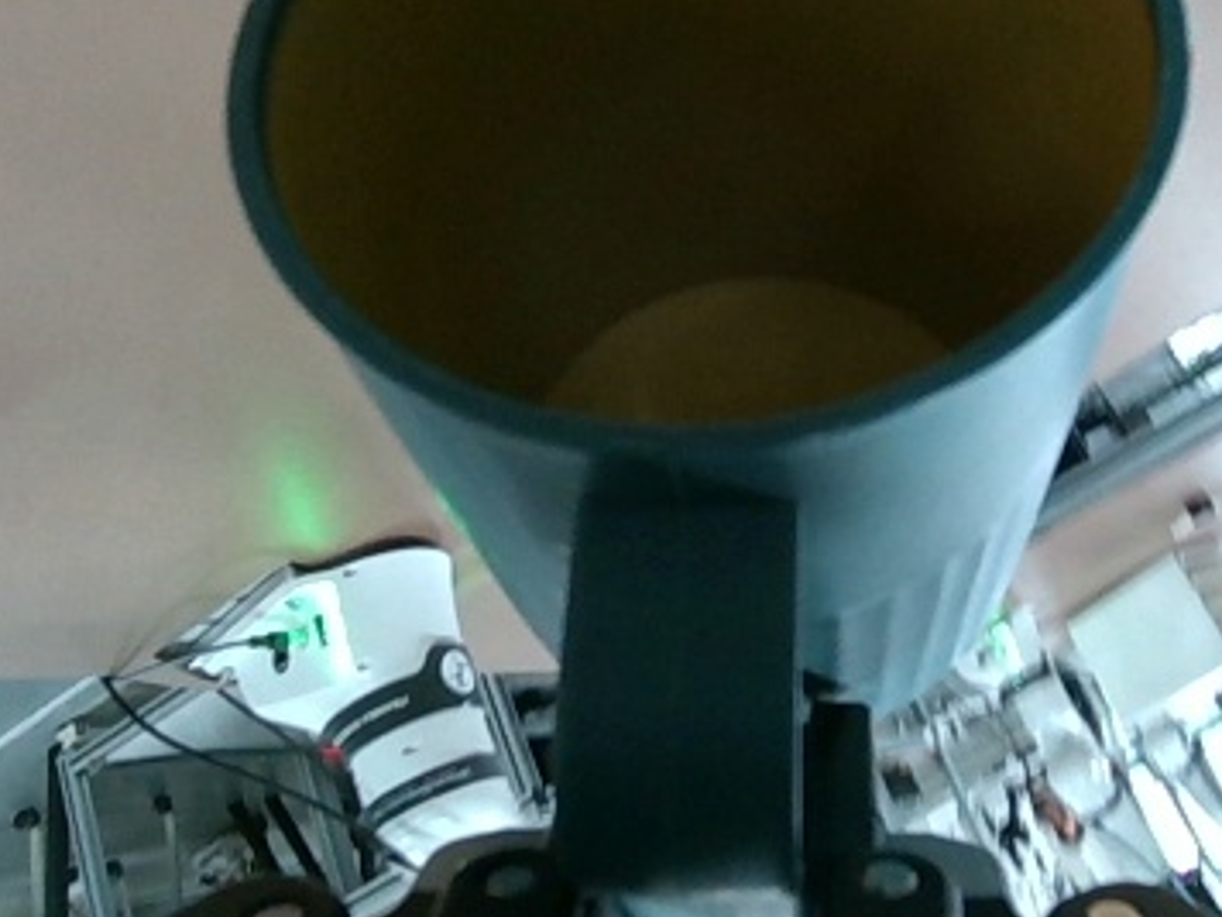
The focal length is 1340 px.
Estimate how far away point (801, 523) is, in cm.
10.5
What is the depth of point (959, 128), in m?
0.150
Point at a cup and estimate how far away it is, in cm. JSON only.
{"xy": [708, 101], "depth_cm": 15.7}
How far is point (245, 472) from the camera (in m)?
0.900
